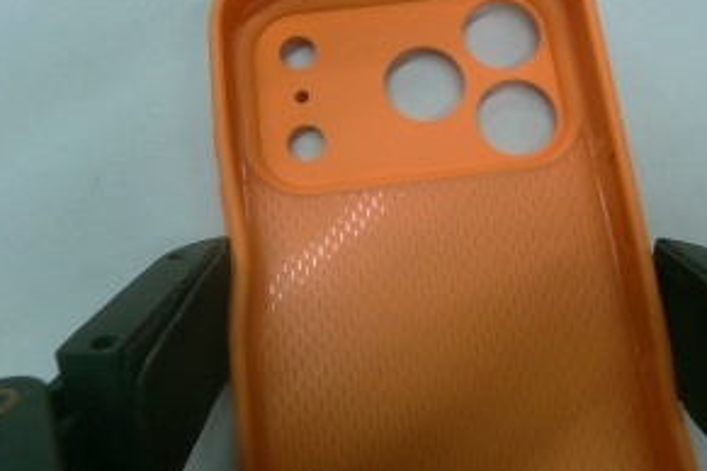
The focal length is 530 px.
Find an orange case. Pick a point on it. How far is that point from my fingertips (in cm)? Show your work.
Where the fingertips would meet: at (434, 270), depth: about 11.4 cm
Orange case: at (455, 387), depth: about 8.6 cm
Ahead = object depth - fingertip depth = 8.6 - 11.4 = -2.8 cm
Right of the fingertips: about 0.1 cm
Down from the fingertips: about 1.7 cm
Straight-line distance = sqrt(ahead^2 + right^2 + down^2) = sqrt((-2.8)^2 + 0.1^2 + 1.7^2) = 3.3 cm
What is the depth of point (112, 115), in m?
0.113
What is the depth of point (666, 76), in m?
0.116
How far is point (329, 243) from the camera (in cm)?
9.2
